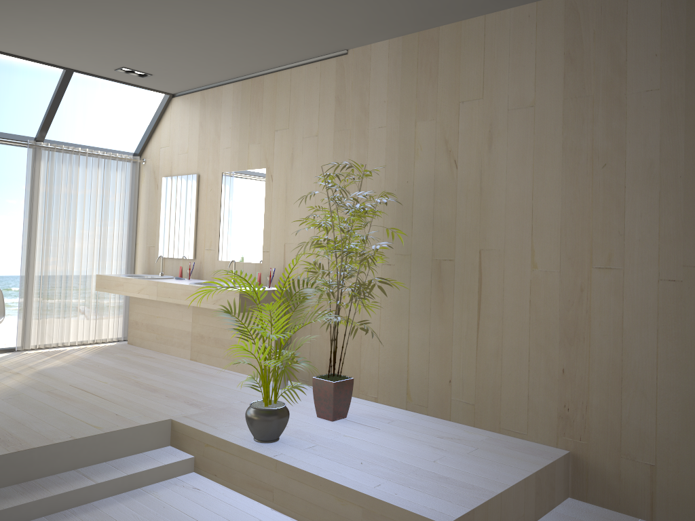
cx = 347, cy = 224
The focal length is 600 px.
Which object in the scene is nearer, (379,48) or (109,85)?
(379,48)

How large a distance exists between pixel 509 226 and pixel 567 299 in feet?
1.90

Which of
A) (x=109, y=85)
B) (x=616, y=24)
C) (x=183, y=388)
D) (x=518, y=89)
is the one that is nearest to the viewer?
(x=616, y=24)

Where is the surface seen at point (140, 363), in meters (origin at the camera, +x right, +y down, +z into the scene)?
(-1.93, 1.30, 5.59)

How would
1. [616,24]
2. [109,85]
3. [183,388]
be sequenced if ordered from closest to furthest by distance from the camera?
[616,24] < [183,388] < [109,85]

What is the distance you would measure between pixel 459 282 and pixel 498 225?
477 mm

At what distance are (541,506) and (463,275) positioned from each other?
1460mm

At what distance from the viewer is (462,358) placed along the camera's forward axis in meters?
4.03

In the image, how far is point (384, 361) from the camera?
14.6 feet

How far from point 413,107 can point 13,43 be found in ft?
11.2

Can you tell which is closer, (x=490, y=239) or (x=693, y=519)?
(x=693, y=519)

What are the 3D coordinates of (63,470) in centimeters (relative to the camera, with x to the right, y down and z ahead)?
(-159, 138, 336)

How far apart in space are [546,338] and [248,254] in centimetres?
289

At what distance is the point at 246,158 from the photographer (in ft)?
18.6

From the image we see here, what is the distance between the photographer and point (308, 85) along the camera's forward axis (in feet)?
16.9

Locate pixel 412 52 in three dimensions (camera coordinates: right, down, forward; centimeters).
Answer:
(48, -127, 444)

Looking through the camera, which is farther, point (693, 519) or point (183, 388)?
point (183, 388)

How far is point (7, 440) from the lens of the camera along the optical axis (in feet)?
11.0

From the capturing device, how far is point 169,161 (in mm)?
6539

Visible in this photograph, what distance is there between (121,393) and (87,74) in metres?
3.15

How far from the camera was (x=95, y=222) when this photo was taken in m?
6.44

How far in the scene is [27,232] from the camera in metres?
5.93

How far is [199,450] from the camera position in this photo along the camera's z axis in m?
3.66
